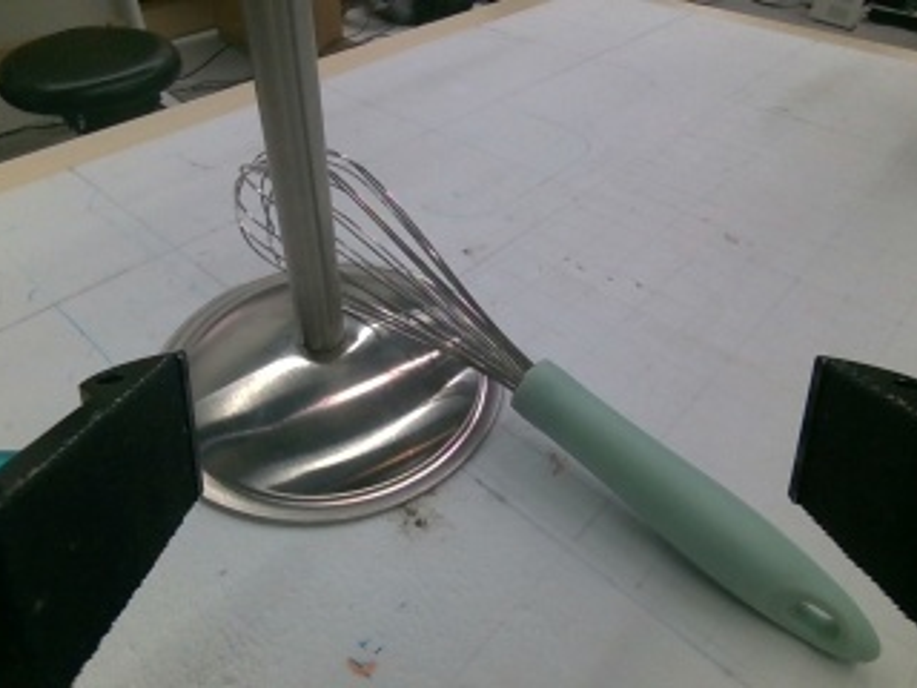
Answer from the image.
(1) Which side should I shove the whisk handle from, right or left, so it slides out of the frame across the closer side edge?
Solution: left
(2) If I flick the whisk handle sideways toward whichever left-or-right border of the image is closest, does it go left or right?
Solution: right
